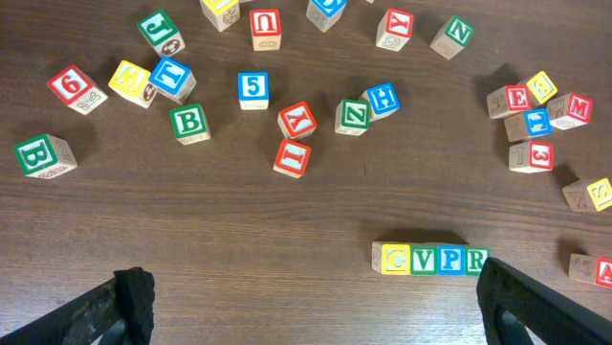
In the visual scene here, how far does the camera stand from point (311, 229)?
337mm

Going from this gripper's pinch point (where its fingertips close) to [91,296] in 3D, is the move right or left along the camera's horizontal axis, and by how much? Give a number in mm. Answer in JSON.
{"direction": "left", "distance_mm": 49}

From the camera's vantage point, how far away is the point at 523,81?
1.201 ft

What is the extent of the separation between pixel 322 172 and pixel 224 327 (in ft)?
0.624

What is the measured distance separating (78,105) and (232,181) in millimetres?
164

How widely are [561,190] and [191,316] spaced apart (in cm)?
45.8

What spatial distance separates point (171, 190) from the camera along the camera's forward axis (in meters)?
0.322

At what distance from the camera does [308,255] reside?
33.3 cm

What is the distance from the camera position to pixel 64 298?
297 mm

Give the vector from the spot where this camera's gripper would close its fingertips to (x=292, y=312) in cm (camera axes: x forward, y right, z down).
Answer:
(22.9, -1.4, 11.2)

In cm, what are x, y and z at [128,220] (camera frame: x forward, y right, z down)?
(31.2, -18.0, 4.8)

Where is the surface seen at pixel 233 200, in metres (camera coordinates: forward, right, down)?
(0.329, -0.077, 0.029)

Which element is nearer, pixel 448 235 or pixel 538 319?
pixel 538 319

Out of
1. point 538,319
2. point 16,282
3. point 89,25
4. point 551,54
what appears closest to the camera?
point 538,319

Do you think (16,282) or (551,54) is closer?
(16,282)

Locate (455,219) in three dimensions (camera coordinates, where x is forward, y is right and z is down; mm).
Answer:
(361, 174, 54)

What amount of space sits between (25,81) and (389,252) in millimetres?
410

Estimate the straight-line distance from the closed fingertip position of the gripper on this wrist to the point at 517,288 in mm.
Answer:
56

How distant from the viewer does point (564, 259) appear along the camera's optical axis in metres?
0.374

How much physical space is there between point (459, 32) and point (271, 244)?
0.321m

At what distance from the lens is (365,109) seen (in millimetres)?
328

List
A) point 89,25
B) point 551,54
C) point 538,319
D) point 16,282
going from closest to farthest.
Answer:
1. point 538,319
2. point 16,282
3. point 89,25
4. point 551,54

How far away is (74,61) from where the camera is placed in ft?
1.058

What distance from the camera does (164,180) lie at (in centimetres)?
32.2

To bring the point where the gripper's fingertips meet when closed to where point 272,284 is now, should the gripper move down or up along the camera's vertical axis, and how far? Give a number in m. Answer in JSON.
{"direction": "down", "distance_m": 0.082}

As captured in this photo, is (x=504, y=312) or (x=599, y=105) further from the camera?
(x=599, y=105)

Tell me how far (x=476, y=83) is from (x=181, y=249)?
396mm
